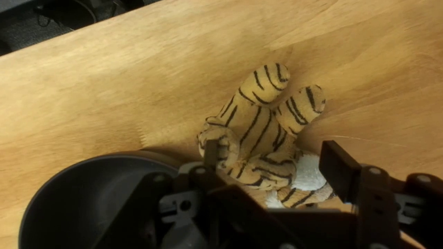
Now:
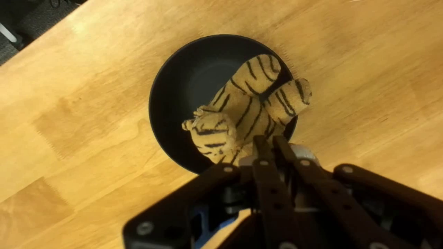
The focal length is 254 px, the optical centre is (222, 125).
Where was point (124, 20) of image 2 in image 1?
[41, 91]
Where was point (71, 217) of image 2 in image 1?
out of view
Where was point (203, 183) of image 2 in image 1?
on the gripper
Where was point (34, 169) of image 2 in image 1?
out of view
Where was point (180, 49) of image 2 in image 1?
[79, 164]
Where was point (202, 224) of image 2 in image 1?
on the gripper
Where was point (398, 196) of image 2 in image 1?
on the gripper
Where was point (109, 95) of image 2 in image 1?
[0, 175]
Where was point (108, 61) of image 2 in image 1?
[9, 133]
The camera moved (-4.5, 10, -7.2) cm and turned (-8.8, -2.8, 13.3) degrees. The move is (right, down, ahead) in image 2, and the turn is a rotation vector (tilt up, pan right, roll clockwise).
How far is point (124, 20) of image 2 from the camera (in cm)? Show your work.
Same point in image 1: (41, 91)
Lens distortion: small
With the camera's turn undone = (41, 91) rotated by (8.8, 2.8, -13.3) degrees = (48, 94)
Disparity in x = 48 - 124 = -76 px
Pixels from centre = 48 - 222 = -174 px
Depth = (focal length * move right - pixels from centre * move ahead) / disparity = (254 * (-4.5) - (-174) * (-7.2)) / (-76) = (-1143 - 1252.8) / (-76) = -2395.8 / (-76) = 31.5 cm
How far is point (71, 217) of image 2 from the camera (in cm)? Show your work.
Same point in image 1: out of view, so can't triangulate
Depth by eye ~ 42.1 cm
